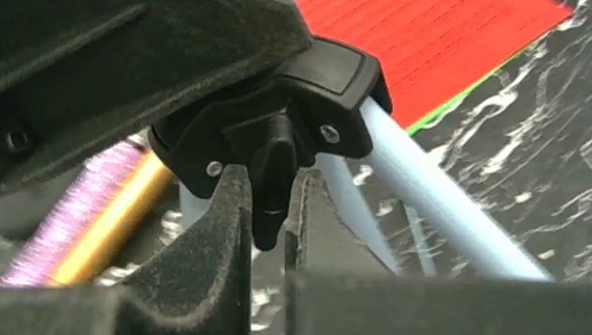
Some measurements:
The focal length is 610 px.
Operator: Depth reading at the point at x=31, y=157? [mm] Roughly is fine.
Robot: Around 142 mm.
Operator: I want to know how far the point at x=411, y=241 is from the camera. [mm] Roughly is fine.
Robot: Around 447 mm.
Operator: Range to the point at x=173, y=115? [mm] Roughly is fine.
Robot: Around 147 mm.
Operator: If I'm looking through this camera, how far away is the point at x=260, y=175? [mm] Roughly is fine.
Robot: Around 143 mm.
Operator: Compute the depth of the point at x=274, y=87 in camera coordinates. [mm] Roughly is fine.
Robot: Around 141 mm.
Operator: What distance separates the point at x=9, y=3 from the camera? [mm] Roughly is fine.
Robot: Around 122 mm.
